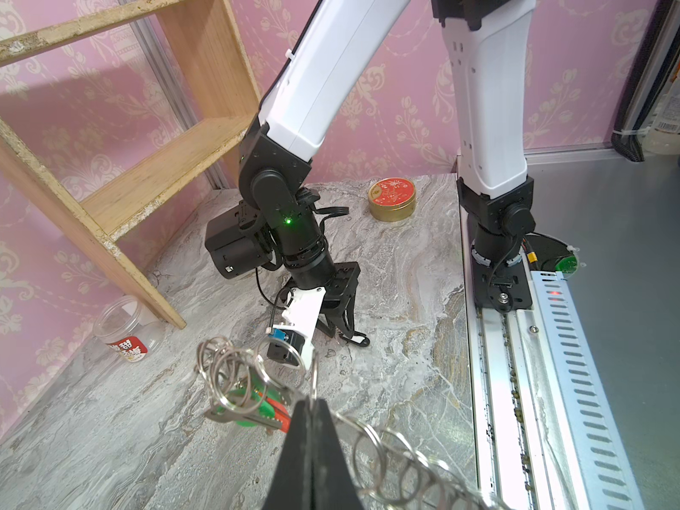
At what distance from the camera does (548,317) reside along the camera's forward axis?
0.417 m

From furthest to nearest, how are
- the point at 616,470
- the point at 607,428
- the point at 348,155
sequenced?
1. the point at 348,155
2. the point at 607,428
3. the point at 616,470

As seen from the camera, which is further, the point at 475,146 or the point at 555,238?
the point at 555,238

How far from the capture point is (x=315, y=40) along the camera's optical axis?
0.756 feet

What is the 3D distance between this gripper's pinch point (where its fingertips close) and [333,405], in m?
0.323

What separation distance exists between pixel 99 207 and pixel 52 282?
20.9cm

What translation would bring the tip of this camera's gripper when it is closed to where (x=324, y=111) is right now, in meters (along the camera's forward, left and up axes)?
(0.165, 0.005, 0.172)

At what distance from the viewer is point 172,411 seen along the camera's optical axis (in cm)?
41.6

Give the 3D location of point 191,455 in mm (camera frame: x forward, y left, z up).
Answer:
(370, 201, -252)

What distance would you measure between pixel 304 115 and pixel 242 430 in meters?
0.378

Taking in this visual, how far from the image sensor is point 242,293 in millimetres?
553

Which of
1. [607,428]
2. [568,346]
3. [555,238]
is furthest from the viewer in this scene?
[555,238]

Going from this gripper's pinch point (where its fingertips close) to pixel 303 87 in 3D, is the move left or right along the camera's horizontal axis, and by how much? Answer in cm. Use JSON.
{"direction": "left", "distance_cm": 2.2}

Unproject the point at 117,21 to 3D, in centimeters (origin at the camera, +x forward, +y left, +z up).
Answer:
(34.4, 29.4, 28.8)

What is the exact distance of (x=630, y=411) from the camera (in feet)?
1.098

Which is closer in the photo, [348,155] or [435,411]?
[435,411]

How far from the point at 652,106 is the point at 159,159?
3.029 ft

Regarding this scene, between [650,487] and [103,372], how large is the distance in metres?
0.740

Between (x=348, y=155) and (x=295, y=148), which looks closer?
(x=295, y=148)

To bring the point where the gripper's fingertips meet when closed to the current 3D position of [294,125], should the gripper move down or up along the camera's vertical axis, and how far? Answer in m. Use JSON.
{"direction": "up", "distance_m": 0.160}

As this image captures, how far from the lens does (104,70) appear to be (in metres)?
0.584

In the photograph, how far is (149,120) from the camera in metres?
0.695

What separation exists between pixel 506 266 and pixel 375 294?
0.204 meters

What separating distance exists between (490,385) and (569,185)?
0.422m

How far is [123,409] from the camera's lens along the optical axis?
1.413ft

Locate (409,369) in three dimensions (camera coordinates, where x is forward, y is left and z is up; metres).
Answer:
(0.401, -0.092, -0.144)

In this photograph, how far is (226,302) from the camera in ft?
1.793
